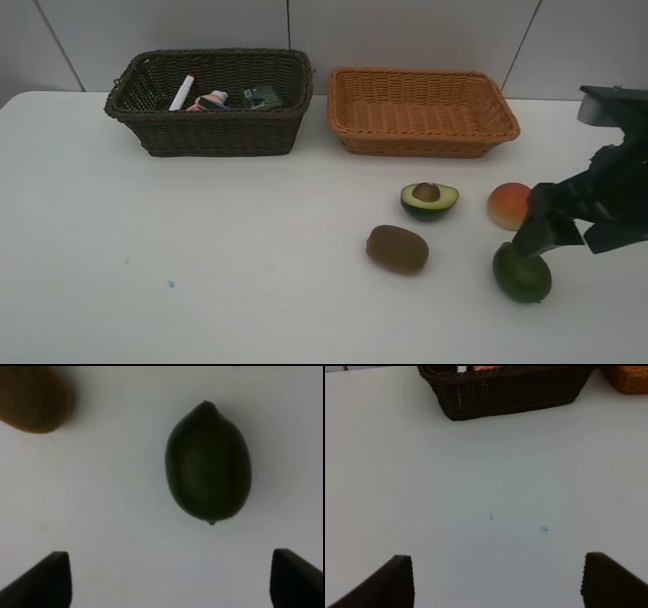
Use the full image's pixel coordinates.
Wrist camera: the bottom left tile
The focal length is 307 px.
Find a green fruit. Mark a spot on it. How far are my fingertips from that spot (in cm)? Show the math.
Where the fingertips would meet: pixel (169, 563), depth: about 12.0 cm
Green fruit: pixel (208, 462), depth: about 19.8 cm
Forward = object depth - fingertip depth = 19.8 - 12.0 = 7.8 cm
Right of the fingertips: about 2.7 cm
Down from the fingertips: about -4.6 cm
Straight-line distance = sqrt(forward^2 + right^2 + down^2) = sqrt(7.8^2 + 2.7^2 + (-4.6)^2) = 9.4 cm
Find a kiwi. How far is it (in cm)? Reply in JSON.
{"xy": [33, 399], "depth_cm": 21.7}
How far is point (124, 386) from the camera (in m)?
0.253
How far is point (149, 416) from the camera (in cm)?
25.4
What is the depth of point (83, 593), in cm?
28.8
